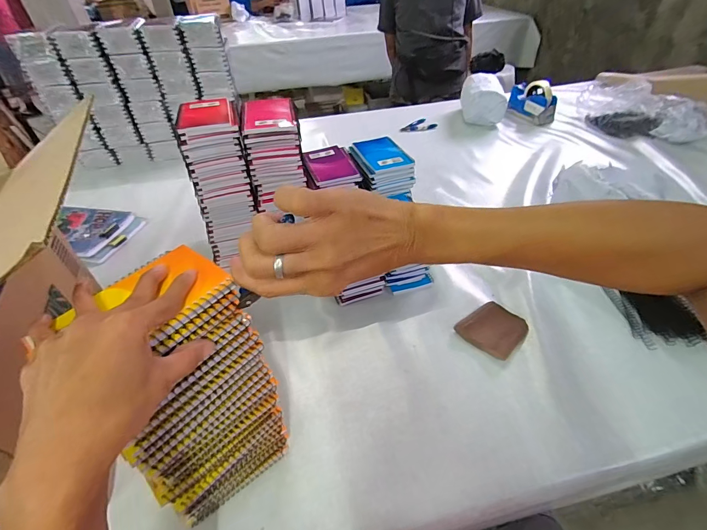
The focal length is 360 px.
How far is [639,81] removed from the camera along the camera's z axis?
112.3cm

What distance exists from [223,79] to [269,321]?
0.78 metres

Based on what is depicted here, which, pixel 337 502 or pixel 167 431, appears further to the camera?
pixel 337 502

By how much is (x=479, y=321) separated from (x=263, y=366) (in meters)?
0.38

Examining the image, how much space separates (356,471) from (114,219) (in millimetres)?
797

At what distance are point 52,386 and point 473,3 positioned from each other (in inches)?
84.51

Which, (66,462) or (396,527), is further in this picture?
(396,527)

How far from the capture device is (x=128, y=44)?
959 mm

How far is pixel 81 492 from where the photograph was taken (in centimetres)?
18.0

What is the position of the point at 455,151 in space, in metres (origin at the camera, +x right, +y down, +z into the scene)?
(0.322, -0.358, 1.142)

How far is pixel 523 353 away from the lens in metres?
0.57

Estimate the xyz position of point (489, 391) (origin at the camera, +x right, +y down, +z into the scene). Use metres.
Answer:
(0.201, 0.186, 0.533)

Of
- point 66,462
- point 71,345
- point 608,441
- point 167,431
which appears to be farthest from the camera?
point 608,441

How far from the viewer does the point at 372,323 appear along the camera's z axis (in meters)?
0.63

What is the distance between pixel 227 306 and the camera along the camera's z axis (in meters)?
0.31

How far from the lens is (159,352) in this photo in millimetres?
270

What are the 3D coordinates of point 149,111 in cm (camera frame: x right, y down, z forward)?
(-60.2, -45.3, 106.7)

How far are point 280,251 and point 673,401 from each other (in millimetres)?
605

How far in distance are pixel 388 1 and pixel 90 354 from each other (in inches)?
83.86

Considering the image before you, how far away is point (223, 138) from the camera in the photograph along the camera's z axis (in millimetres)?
599

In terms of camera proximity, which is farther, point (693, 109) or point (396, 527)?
point (693, 109)

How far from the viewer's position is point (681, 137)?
3.475 feet

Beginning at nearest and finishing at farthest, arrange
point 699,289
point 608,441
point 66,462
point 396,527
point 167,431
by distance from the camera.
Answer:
point 66,462
point 699,289
point 167,431
point 396,527
point 608,441
